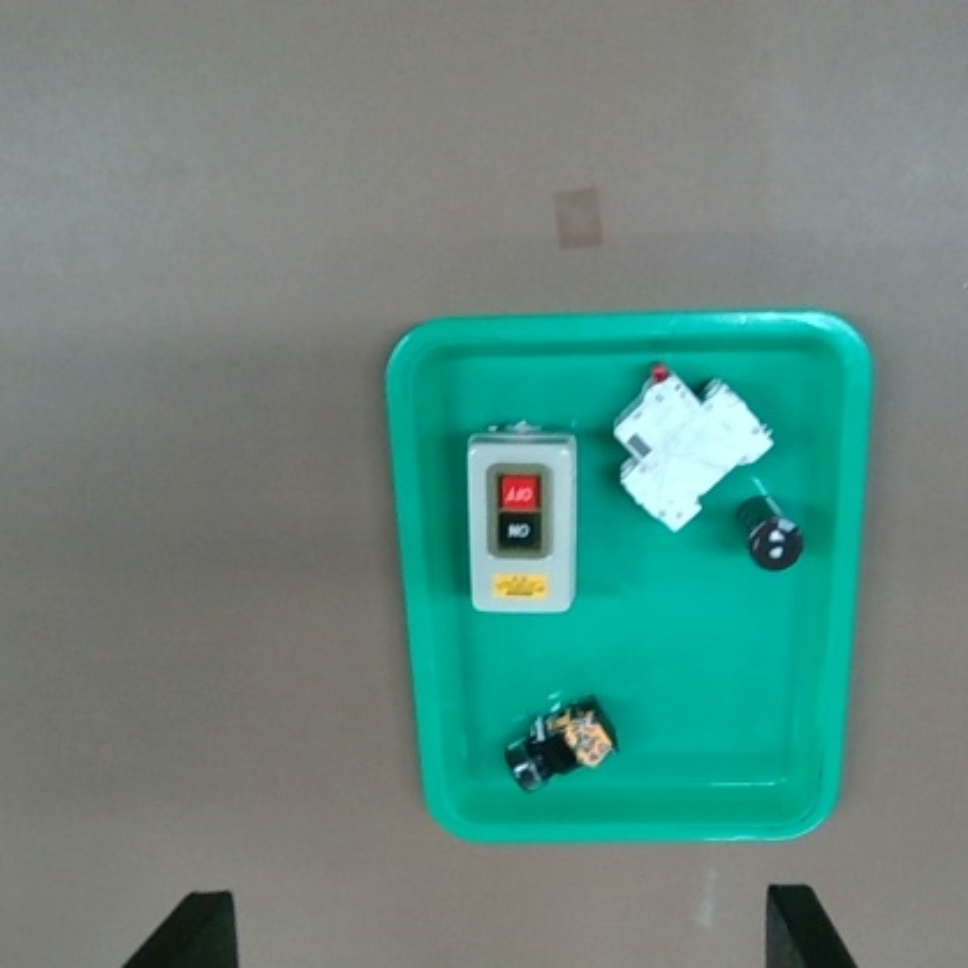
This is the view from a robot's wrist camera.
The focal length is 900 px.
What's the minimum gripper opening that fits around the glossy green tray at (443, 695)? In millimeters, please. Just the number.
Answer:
263
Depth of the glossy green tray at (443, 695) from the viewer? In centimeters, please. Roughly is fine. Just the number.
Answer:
55
